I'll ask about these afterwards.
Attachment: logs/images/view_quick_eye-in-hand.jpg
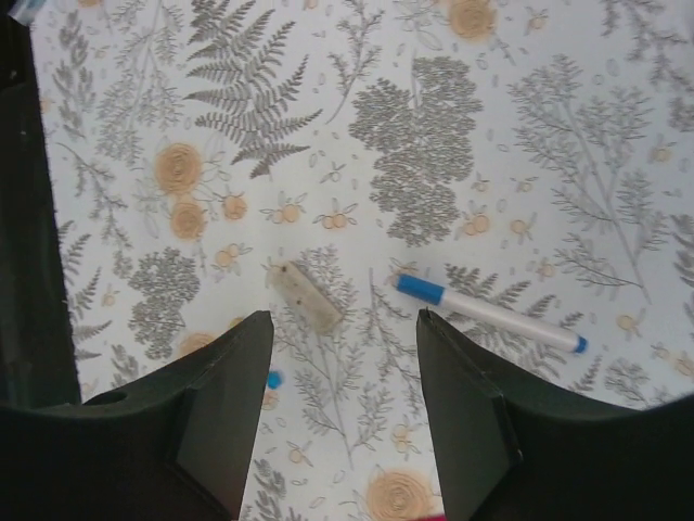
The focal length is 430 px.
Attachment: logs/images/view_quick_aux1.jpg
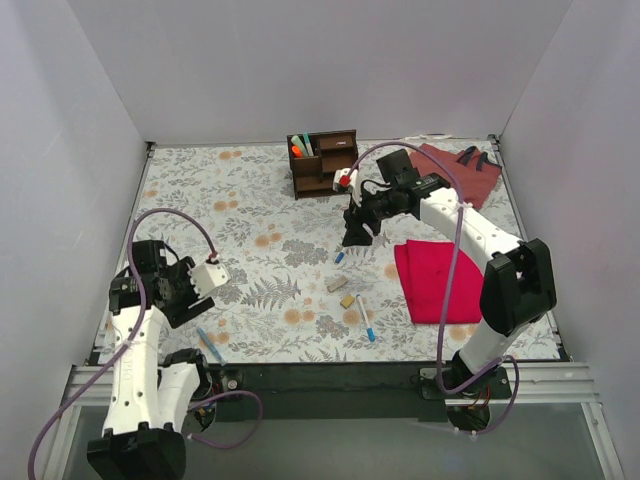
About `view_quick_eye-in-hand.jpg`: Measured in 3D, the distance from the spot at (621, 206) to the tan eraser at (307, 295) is 8 inches.
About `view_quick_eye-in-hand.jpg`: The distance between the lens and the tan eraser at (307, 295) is 11 inches.
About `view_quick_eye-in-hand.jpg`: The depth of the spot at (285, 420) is 12 inches.
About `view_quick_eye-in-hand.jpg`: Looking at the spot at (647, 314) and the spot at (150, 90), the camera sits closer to the spot at (647, 314).
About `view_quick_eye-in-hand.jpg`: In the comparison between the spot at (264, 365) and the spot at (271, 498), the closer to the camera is the spot at (264, 365).
